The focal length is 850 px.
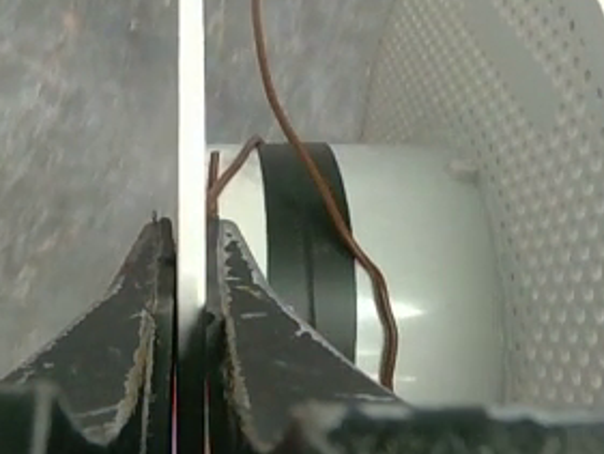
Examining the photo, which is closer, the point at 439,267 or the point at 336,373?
the point at 336,373

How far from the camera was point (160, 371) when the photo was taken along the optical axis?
3.32 inches

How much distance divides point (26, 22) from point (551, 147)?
2.003 feet

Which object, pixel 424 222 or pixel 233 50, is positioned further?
pixel 233 50

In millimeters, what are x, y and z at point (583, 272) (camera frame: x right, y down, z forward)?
(45, 7, 144)

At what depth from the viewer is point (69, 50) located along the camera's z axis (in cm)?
67.7

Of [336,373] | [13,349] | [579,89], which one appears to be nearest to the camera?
[336,373]

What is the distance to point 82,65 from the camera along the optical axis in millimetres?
674

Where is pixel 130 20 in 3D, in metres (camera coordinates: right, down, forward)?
(-0.151, -0.181, 0.717)

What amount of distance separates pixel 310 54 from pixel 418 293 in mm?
628

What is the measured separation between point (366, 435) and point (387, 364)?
0.438 feet

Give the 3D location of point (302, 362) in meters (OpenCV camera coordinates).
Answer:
(0.000, 0.013, 0.088)

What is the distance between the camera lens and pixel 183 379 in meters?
0.086

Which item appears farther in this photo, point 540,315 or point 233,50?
point 233,50

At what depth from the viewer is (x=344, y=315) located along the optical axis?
0.167 metres

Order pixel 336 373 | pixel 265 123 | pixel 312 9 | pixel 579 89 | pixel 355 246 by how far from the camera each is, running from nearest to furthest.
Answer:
1. pixel 336 373
2. pixel 579 89
3. pixel 355 246
4. pixel 265 123
5. pixel 312 9

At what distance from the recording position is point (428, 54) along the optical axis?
0.206 metres

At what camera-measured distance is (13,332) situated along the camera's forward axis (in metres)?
0.547

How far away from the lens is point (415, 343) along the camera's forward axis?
16.9 centimetres

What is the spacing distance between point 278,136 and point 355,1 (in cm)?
20.8

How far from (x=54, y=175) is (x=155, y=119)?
101 millimetres

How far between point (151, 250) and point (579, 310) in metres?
0.071

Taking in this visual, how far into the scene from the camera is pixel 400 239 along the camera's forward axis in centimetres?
17.4
